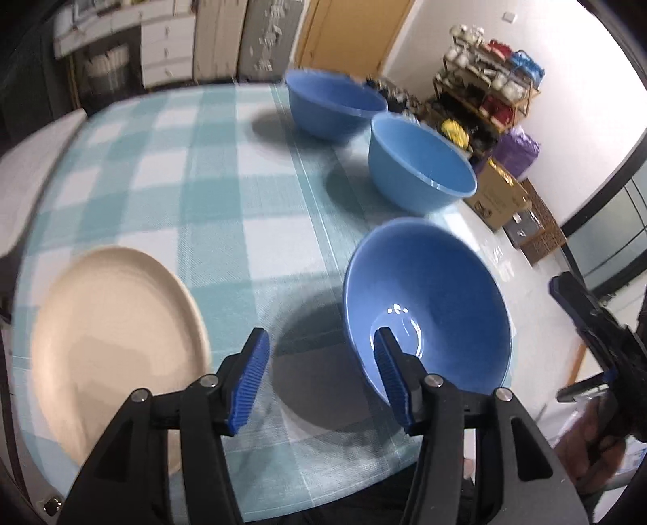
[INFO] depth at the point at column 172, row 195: 250 millimeters.
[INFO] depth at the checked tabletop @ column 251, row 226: 259 millimeters.
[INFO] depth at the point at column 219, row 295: 215 millimeters.
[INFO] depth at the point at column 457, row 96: 1190 millimeters.
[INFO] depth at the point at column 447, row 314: 228 millimeters.
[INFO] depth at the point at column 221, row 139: 317 millimeters.
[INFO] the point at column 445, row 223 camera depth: 356 millimeters.
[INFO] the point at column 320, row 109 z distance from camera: 284 millimeters.
